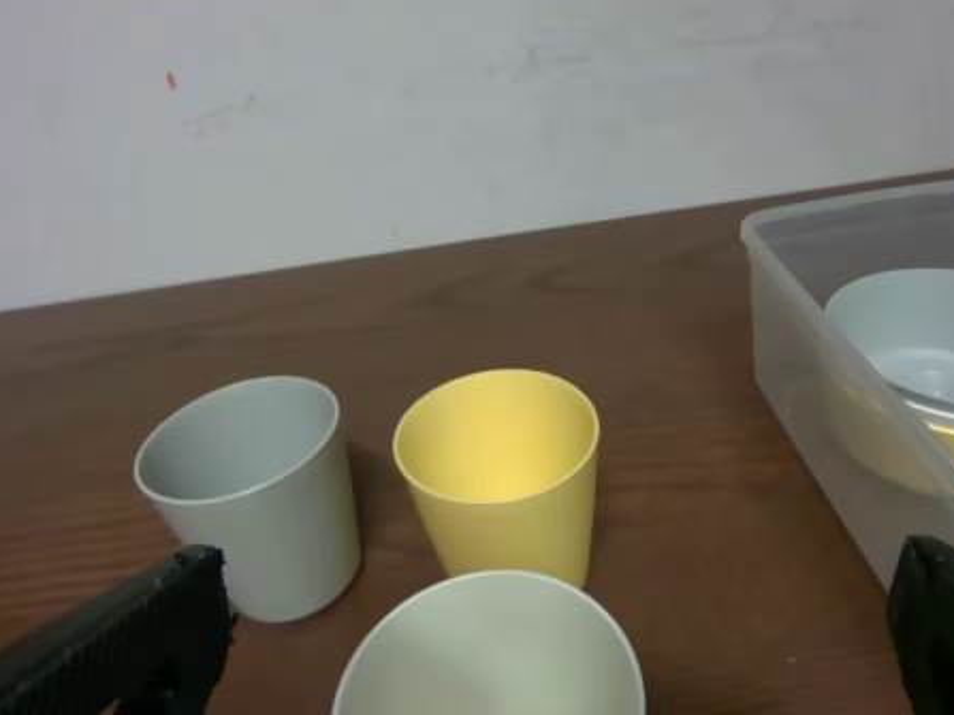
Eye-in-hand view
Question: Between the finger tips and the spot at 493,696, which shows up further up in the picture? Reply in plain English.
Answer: The finger tips are further up in the picture.

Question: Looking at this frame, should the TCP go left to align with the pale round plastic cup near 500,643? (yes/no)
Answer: Yes

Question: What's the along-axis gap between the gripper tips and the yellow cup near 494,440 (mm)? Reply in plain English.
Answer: Along where the gripper points, the separation between its tips and the yellow cup near 494,440 is 178 mm.

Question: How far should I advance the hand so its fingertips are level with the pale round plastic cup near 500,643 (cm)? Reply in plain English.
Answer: The along-axis distance from the fingertips to the pale round plastic cup near 500,643 works out to 7.8 cm.

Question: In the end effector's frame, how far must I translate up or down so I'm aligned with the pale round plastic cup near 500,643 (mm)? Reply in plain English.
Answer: The up/down offset of the pale round plastic cup near 500,643 from the tool axis, in the end effector's frame, is 107 mm down.

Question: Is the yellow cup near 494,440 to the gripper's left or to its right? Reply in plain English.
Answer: The yellow cup near 494,440 is positioned to the gripper's left.

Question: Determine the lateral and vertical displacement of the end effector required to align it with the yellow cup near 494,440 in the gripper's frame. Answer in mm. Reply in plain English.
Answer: The alignment correction needed for the yellow cup near 494,440 in the gripper's frame is 22 mm left and 102 mm down.

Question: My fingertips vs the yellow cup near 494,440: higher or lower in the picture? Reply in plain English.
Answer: The fingertips are lower in the picture.

